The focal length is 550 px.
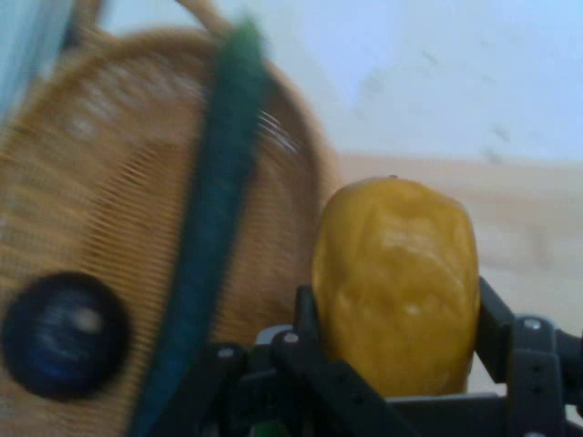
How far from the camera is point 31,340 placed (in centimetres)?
33.9

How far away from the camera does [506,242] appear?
0.348 meters

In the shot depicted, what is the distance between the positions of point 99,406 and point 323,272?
28.0 cm

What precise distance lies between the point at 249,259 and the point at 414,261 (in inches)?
9.32

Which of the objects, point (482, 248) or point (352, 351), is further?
point (482, 248)

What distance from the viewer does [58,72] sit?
40.2 centimetres

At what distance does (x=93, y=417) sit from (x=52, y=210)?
0.153 meters

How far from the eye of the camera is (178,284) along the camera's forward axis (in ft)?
1.116

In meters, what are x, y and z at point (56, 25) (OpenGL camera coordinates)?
(-0.211, 0.173, -0.497)

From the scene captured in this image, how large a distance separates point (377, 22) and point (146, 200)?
0.714ft

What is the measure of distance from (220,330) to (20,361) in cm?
12.2

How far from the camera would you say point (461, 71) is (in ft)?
1.260

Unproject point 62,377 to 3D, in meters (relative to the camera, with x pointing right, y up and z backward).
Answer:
(-0.141, -0.098, -0.342)

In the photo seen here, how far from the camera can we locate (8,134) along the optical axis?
15.93 inches

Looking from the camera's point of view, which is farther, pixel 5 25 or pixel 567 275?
pixel 5 25

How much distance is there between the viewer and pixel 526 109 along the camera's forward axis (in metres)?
0.365

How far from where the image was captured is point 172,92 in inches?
16.02

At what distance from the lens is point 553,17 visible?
0.376 m

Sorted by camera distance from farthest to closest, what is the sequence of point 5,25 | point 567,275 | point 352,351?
point 5,25, point 567,275, point 352,351

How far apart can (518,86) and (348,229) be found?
0.265 meters

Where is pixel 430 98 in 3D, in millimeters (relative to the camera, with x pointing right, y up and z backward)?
(96, 83, -385)

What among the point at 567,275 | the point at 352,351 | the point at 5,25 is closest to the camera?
the point at 352,351
